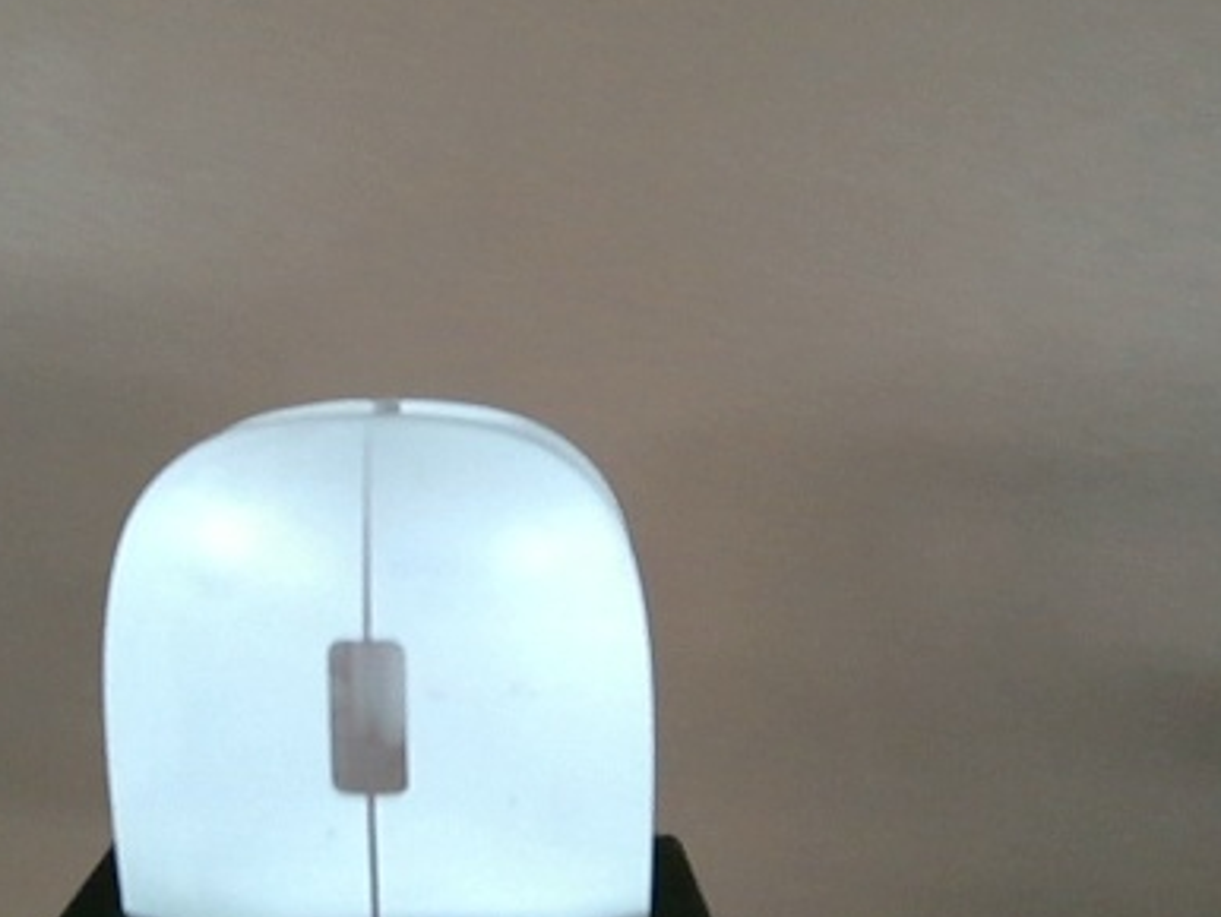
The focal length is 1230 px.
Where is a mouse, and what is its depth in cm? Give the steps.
Pixel: (378, 675)
Edges: (112, 806), (653, 806)
Apparent span = 653 - 112 = 541 px
Real span ≈ 5.6 cm
Distance from the camera = focal length × real span / apparent span = 1230 × 5.6 / 541 = 12.7 cm
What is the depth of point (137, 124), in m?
0.302
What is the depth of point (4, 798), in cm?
33.3
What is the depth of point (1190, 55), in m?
0.277
